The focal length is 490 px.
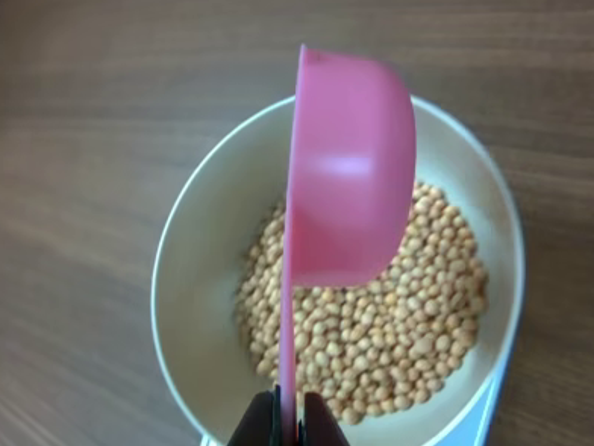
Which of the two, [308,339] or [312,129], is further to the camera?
[308,339]

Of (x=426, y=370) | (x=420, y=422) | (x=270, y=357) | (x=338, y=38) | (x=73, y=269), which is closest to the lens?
(x=420, y=422)

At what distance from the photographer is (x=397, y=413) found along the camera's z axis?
0.222 metres

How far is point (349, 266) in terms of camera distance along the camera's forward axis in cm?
11.5

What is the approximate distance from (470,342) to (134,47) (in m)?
0.424

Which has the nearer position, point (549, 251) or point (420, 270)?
point (420, 270)

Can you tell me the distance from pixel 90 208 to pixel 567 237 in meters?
0.378

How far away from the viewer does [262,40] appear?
405 mm

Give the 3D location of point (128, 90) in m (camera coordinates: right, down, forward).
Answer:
(-0.161, -0.126, 0.469)

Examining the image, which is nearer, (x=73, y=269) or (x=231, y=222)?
(x=231, y=222)

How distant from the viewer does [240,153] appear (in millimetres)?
254

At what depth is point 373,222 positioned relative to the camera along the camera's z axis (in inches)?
4.21

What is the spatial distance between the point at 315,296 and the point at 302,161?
0.150 m

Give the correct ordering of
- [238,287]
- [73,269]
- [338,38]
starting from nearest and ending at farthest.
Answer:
[238,287] → [338,38] → [73,269]

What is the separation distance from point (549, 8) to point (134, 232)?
13.27 inches

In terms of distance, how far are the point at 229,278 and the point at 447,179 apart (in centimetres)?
12.7

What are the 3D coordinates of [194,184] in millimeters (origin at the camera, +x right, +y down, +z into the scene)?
(-52, -20, 252)

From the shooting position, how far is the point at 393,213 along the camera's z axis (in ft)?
0.354

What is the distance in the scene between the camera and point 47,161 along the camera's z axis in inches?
19.49

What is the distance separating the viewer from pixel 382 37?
0.352m

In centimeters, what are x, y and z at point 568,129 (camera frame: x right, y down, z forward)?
(15.1, -5.2, 27.4)

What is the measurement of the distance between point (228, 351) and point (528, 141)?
8.05 inches

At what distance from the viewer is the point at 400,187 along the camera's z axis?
0.107 m
